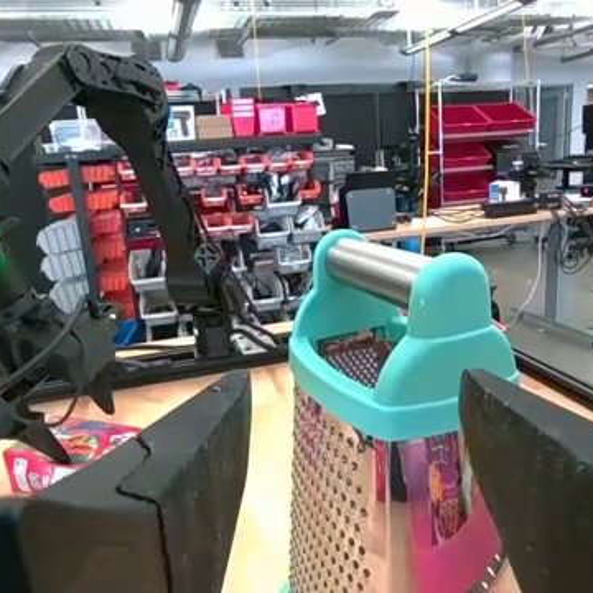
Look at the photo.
what sideways move puts the gripper in line with the grater at (392,534)? Report lengths in cm.
=> right by 2.7 centimetres
How far ahead of the fingertips, along the gripper's axis, is the grater at (392,534)? Report lengths in cm.
=> 7.6 centimetres
